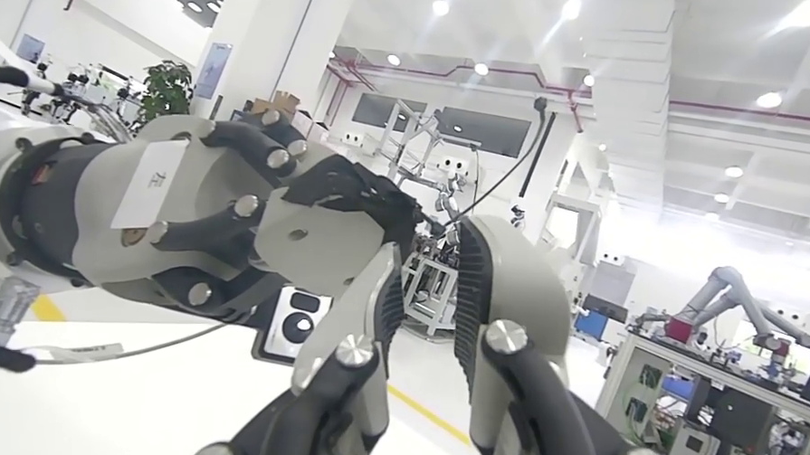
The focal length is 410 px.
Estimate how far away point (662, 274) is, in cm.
689.6
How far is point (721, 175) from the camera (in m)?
6.933
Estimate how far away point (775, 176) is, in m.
6.696
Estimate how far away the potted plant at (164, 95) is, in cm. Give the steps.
Real span ≈ 57.3 cm
Edges: (144, 92), (189, 100)
Span in pixels = √((189 - 144)² + (100 - 92)²) = 46 px
Depth = focal length × real span / span in pixels = 410 × 57.3 / 46 = 510.7 cm
